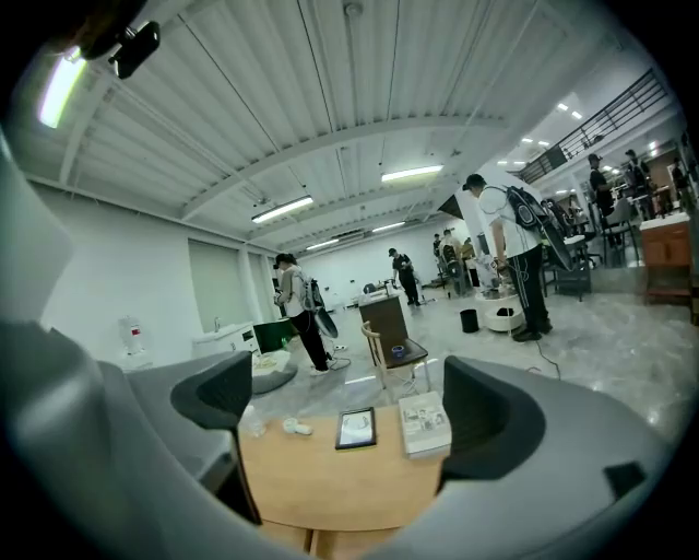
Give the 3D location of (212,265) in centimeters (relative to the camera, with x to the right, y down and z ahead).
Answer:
(-280.5, -22.1, 290.1)

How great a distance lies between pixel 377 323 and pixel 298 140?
2398 mm

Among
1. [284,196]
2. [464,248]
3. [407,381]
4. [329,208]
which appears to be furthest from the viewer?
[464,248]

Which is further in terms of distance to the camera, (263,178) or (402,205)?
(402,205)

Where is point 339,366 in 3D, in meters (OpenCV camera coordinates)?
(-0.097, 1.197, 2.007)

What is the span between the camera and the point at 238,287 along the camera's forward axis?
3.595 m

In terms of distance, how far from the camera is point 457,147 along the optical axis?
2200mm

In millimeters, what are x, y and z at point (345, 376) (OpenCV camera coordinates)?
(-9, 1171, 1741)

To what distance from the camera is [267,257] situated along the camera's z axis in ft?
15.383

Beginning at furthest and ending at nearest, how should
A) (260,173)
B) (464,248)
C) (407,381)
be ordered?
1. (464,248)
2. (260,173)
3. (407,381)

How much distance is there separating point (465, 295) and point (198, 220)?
5796mm

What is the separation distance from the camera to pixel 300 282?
6.223 feet

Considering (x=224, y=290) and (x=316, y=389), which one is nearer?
(x=316, y=389)

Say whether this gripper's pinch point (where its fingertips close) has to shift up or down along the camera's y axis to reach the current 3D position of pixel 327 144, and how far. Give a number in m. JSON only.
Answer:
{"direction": "up", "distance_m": 1.616}

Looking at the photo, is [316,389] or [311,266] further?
[311,266]

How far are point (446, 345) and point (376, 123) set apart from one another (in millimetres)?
2861

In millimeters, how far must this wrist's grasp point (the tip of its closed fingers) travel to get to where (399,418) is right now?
705

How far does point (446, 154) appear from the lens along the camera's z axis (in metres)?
2.435

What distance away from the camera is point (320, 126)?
60.45 inches

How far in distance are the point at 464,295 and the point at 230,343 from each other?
480.2 centimetres

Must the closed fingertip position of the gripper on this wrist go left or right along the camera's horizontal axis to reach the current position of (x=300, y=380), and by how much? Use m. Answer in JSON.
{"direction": "left", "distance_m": 0.570}

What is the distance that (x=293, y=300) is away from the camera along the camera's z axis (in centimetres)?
186.9

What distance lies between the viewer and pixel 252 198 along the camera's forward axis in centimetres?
253.0

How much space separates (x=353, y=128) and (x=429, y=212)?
3.700m

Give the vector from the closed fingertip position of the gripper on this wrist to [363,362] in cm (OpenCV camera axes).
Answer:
(22.2, 106.8, 187.8)

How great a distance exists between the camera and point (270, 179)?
7.335ft

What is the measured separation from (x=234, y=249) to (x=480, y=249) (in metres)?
6.323
